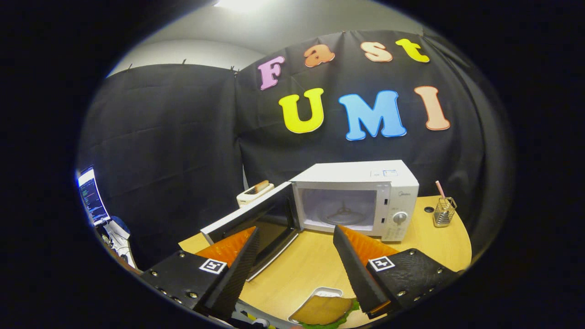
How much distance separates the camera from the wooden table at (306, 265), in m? 0.353 metres
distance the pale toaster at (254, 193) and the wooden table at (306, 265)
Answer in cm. 45.4 centimetres
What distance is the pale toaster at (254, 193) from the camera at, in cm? 69.2 centimetres
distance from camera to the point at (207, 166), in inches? 37.6 inches
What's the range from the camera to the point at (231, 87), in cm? 107.7 centimetres
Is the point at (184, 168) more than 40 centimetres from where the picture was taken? Yep
